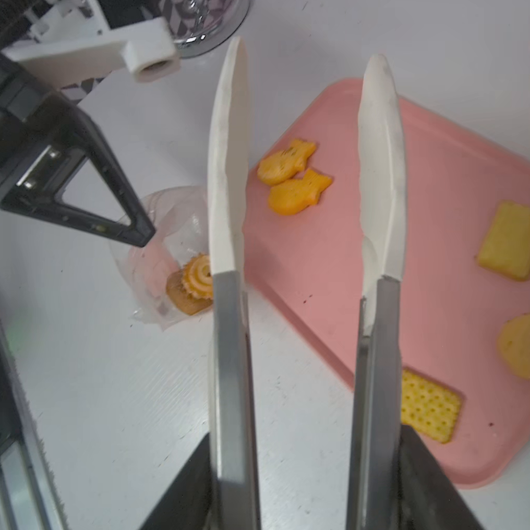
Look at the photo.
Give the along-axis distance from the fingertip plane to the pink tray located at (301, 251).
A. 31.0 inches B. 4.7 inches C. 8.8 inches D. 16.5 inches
C
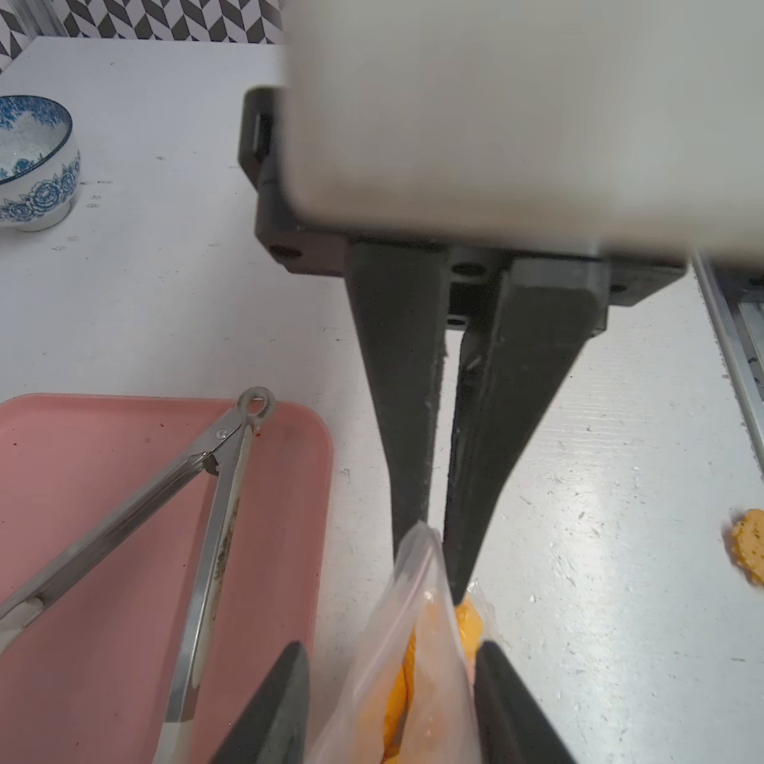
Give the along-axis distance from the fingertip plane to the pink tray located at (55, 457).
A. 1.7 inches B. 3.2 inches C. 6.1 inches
C
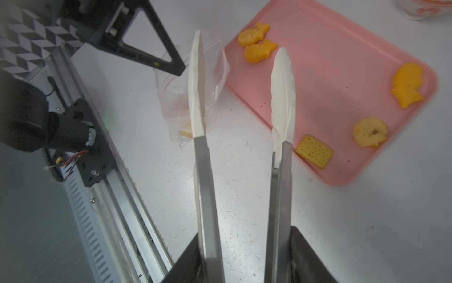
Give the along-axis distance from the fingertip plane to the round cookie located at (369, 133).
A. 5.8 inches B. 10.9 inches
A
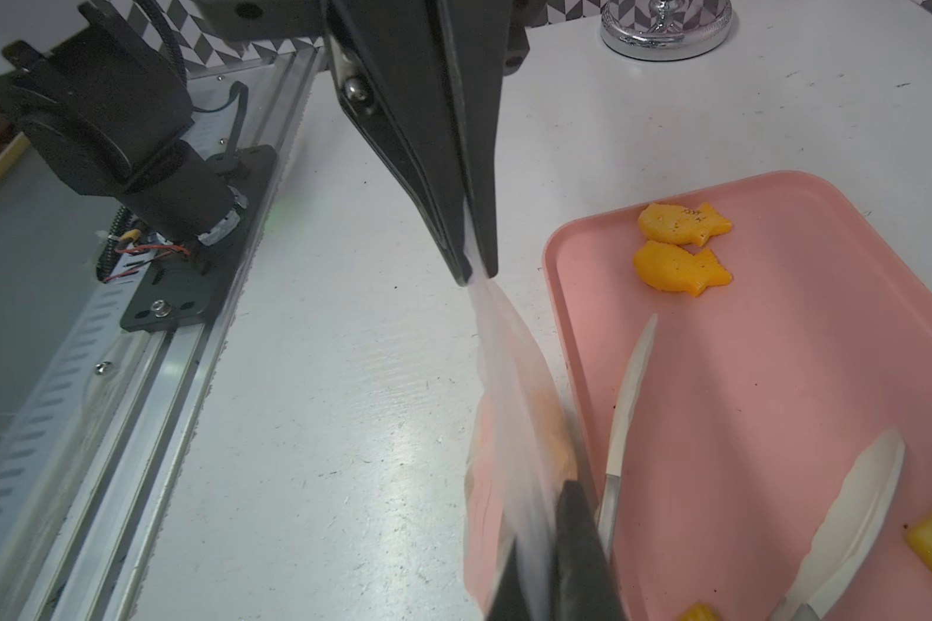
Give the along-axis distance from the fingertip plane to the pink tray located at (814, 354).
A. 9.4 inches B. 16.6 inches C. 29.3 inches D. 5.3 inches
D
